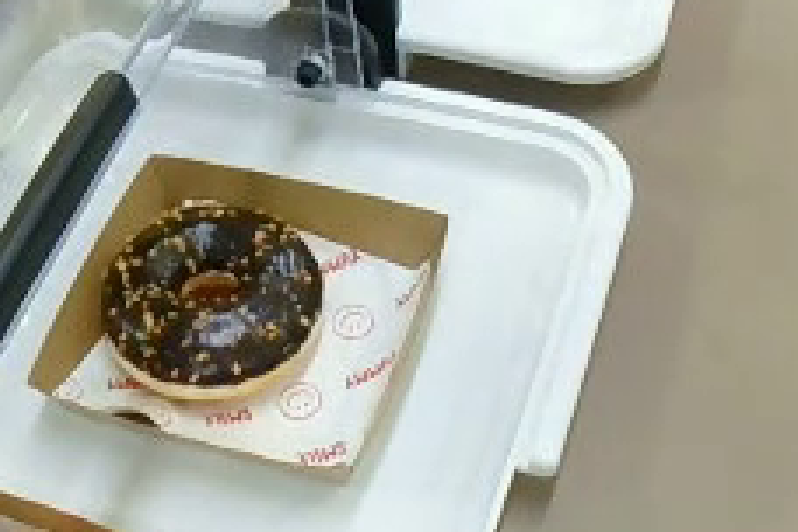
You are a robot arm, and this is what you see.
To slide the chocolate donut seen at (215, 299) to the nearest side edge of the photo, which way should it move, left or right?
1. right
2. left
2. left
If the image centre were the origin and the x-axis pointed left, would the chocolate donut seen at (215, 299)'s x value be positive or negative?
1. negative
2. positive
2. positive
